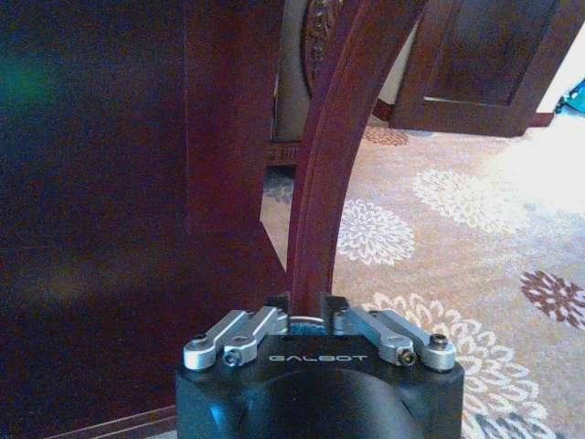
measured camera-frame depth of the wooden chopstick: Wooden chopstick not found
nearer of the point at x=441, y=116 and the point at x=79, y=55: The point at x=79, y=55
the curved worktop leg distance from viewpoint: 43.5 cm
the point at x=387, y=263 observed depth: 99.5 cm
